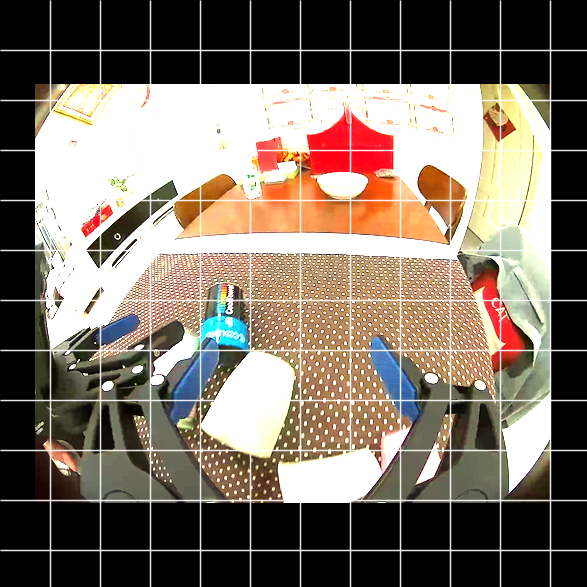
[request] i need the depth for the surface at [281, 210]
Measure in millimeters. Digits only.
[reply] 571
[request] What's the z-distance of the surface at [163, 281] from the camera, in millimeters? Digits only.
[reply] 421
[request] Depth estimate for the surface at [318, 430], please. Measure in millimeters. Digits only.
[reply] 179
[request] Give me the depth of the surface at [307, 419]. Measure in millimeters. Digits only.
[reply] 190
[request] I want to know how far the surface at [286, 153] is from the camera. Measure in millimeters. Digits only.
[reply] 913
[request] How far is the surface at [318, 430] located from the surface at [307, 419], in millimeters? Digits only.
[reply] 18
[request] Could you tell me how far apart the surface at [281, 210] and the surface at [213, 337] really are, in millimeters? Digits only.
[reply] 456
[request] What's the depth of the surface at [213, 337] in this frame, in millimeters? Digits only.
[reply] 217
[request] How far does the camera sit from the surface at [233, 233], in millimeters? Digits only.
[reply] 519
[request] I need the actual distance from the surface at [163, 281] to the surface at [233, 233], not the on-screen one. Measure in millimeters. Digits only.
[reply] 230
